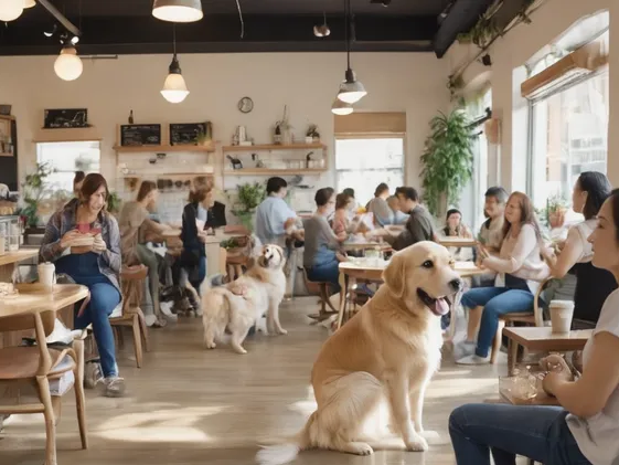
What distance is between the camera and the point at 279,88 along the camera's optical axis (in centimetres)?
1033

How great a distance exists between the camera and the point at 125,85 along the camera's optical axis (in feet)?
33.8

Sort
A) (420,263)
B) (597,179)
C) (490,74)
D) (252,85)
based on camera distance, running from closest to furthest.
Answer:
(420,263), (597,179), (490,74), (252,85)

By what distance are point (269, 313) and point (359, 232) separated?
2.04 m

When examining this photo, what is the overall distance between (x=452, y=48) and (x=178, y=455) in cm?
792

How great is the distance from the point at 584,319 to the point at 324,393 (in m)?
1.47

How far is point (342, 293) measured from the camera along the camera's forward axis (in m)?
6.24

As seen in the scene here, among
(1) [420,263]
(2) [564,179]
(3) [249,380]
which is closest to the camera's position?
(1) [420,263]

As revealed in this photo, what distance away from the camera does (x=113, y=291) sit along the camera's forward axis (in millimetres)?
4608

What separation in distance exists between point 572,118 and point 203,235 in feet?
12.5

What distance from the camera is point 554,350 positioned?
9.56ft

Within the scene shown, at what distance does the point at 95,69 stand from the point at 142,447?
8009 millimetres

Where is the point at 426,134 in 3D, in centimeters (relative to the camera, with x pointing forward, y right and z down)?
(1041, 175, -147)

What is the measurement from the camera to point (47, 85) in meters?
10.3

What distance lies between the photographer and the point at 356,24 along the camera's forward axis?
10043mm

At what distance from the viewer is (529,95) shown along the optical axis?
22.4 feet

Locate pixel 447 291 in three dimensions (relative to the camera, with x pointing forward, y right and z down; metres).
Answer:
(3.15, 0.62, 0.26)

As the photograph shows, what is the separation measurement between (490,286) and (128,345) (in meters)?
3.21

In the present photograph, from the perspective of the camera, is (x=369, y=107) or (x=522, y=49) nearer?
(x=522, y=49)

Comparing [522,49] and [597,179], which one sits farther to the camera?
[522,49]

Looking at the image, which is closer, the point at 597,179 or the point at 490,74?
the point at 597,179

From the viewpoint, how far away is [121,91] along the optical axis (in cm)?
1029

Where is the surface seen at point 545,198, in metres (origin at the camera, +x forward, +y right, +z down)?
(7.10, 2.39, -0.35)
